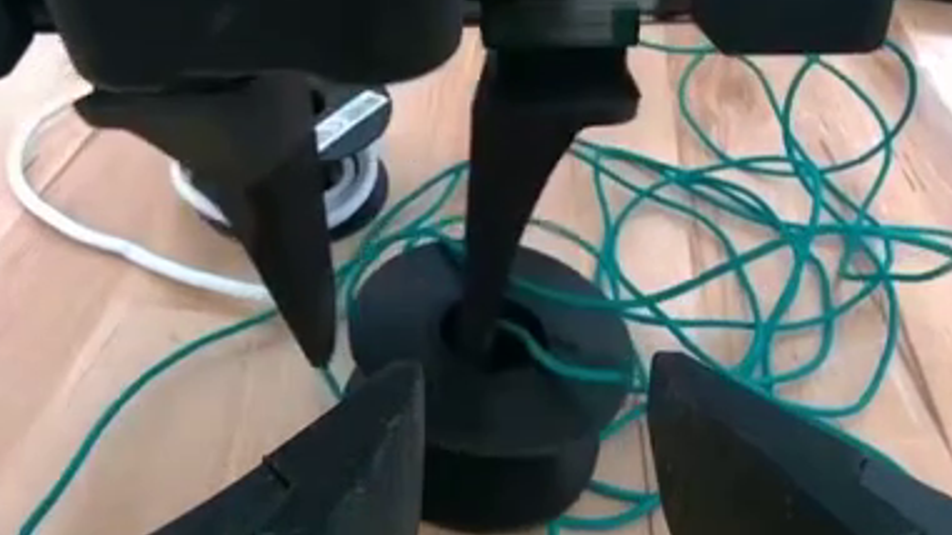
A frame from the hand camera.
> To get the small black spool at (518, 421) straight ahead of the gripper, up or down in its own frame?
down
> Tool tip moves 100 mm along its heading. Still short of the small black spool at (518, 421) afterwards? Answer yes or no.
no
